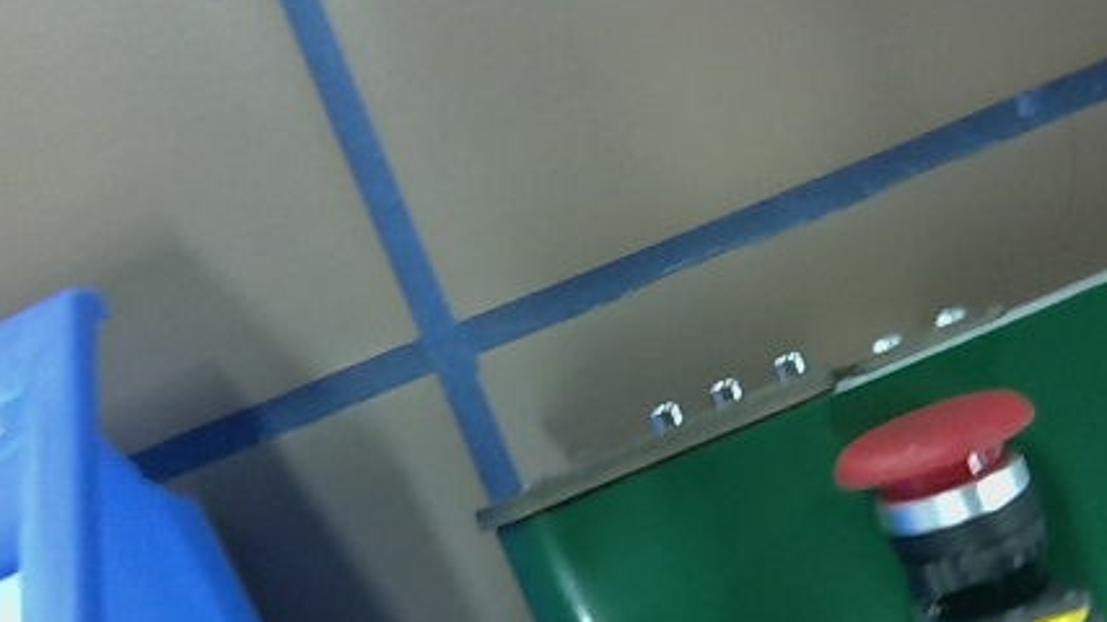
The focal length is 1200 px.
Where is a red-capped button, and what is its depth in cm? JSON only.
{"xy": [944, 444], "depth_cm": 23.7}
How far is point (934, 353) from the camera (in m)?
0.25
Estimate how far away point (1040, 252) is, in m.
0.32
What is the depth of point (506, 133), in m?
0.32
